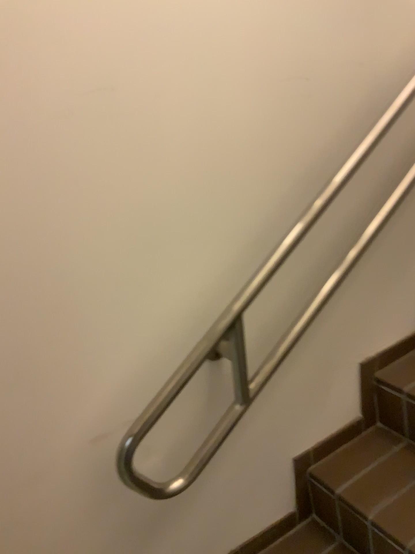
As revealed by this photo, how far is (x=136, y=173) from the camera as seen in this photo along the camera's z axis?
0.84 m

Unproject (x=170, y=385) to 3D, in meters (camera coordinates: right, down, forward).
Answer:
(-0.07, 0.22, 0.89)

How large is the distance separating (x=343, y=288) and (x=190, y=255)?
0.50 meters

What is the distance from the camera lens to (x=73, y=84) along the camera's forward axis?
0.75 metres

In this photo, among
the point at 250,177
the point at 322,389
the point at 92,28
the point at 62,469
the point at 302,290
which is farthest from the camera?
the point at 322,389

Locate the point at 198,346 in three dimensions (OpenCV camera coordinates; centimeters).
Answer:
(-2, 15, 91)

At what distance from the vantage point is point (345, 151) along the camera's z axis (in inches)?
44.6

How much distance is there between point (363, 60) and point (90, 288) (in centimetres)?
82

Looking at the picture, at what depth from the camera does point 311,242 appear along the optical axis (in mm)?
1134

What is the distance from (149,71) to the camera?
0.81 meters

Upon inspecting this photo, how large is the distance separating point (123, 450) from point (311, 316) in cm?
50

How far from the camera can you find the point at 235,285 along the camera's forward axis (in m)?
1.02

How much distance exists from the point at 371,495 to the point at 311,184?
2.60 feet

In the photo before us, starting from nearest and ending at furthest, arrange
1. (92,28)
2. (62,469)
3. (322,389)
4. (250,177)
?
1. (92,28)
2. (62,469)
3. (250,177)
4. (322,389)

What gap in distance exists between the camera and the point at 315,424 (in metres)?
1.30

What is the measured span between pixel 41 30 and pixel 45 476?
0.77 meters

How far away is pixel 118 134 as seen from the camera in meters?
0.81

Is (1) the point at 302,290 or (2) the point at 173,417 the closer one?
(2) the point at 173,417

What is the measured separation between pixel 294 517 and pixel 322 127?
1.06m

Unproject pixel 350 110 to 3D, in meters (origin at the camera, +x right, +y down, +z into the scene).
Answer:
(0.34, -0.38, 1.11)

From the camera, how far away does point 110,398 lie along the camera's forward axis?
0.92 metres

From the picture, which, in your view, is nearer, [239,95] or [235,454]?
[239,95]

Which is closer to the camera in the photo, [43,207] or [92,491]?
[43,207]
